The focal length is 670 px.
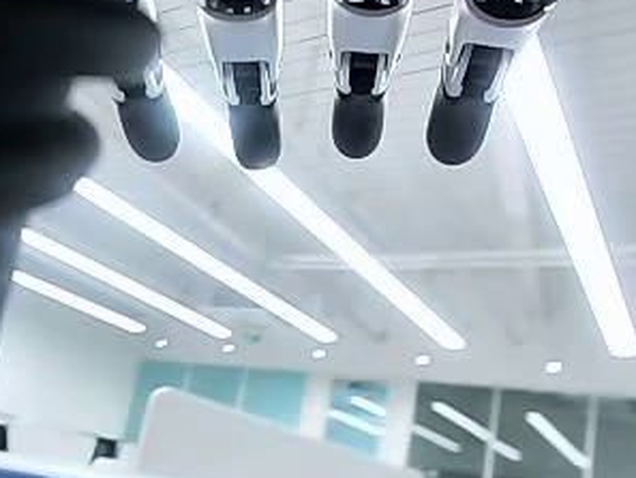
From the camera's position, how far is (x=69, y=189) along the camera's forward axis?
0.068 m

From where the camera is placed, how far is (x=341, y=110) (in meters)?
0.194

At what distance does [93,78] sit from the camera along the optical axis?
0.065m

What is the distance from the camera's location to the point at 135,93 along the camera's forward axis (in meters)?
0.163

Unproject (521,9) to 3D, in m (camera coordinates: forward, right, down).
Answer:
(0.142, 0.038, -0.043)

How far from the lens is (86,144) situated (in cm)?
6.7

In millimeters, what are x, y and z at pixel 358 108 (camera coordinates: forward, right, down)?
(191, 11, -35)

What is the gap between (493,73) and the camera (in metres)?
0.173

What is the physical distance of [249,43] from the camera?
15.7cm

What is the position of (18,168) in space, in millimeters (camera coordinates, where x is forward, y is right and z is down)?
(57, -26, -6)

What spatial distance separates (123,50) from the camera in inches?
2.59

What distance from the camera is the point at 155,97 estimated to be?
16.9 cm
